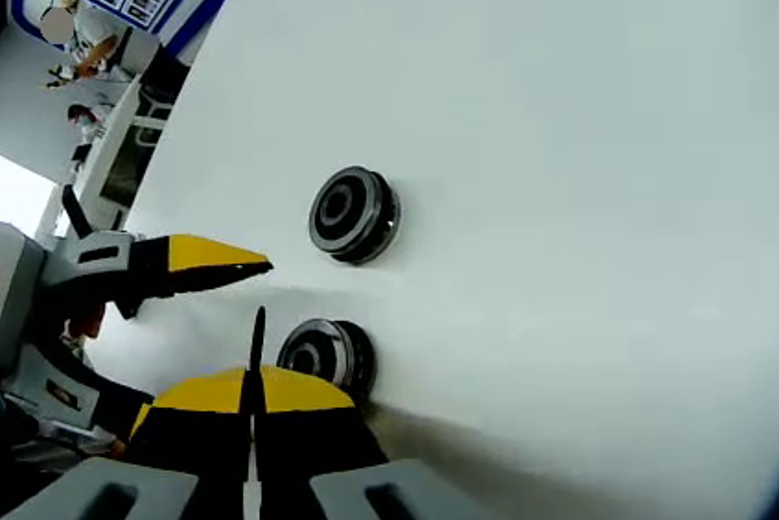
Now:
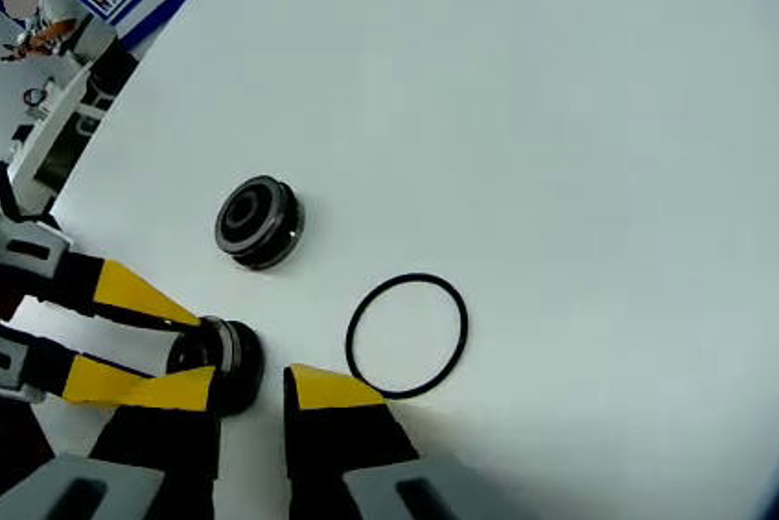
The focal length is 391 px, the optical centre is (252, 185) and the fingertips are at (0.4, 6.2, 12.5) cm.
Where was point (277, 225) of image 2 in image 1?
[375, 217]
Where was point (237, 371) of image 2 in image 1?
[353, 375]
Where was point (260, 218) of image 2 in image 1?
[357, 212]
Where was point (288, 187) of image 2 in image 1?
[379, 175]
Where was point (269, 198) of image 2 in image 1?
[363, 189]
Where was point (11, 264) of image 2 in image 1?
[85, 273]
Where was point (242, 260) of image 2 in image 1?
[342, 258]
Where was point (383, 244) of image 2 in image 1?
[489, 226]
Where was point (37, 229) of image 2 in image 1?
[105, 235]
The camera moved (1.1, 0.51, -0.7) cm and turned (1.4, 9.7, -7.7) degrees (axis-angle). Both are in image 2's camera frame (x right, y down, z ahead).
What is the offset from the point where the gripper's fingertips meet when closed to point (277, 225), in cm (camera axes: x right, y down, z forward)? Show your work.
Same point in image 1: (375, 217)
Lens distortion: too large to triangulate
Estimated depth ≈ 16.7 cm
Right of the camera = (x − centre x) × depth / focal length = (277 − 252) × 16.7 / 391 = 1.1 cm
Down from the camera = (y − centre y) × depth / focal length = (225 − 185) × 16.7 / 391 = 1.7 cm
From the fingertips = (right, down, depth) − fingertips = (1.1, 1.7, 16.7) − (0.4, 6.2, 12.5) = (0.7, -4.5, 4.2) cm
If I closed now, would that point be between the fingertips? no
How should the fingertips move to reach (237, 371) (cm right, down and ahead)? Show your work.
Same point in image 1: (353, 375)
Lens distortion: too large to triangulate
Estimated depth ≈ 13.7 cm
Right of the camera ≈ -0.6 cm
Down from the camera ≈ 7.1 cm
From the fingertips = (right, down, depth) − fingertips = (-0.6, 7.1, 13.7) − (0.4, 6.2, 12.5) = (-1.0, 0.9, 1.2) cm
If I closed now, would that point be between the fingertips? maybe
